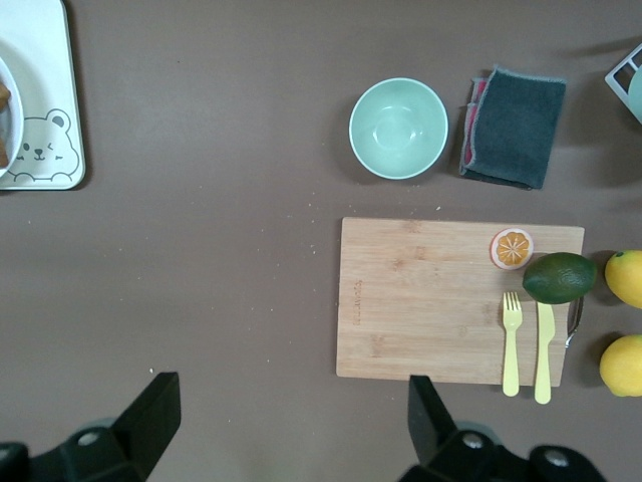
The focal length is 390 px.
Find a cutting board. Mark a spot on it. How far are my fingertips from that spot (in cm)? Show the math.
Where the fingertips would meet: at (298, 384), depth ≈ 16.4 cm
Cutting board: at (422, 286), depth ≈ 54.6 cm
Forward = object depth - fingertip depth = 54.6 - 16.4 = 38.2 cm
Right of the fingertips ≈ 15.0 cm
Down from the fingertips ≈ 0.2 cm
Straight-line distance = √(forward² + right² + down²) = √(38.2² + 15.0² + 0.2²) = 41.0 cm
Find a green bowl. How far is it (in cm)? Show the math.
Location: (397, 119)
Edge pixels: (398, 78), (398, 179)
Size in pixels = 179 - 78 = 101 px
True size ≈ 12.0 cm
Distance from the camera = focal length × true size / size in pixels = 390 × 12.0 / 101 = 46.3 cm
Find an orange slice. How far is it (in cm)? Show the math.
Location: (512, 246)
Edge pixels: (491, 249), (533, 249)
Size in pixels = 533 - 491 = 42 px
True size ≈ 5.6 cm
Distance from the camera = focal length × true size / size in pixels = 390 × 5.6 / 42 = 52.0 cm
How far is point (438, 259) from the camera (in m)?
0.54
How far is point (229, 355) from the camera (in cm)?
59.8
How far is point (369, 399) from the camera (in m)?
0.60
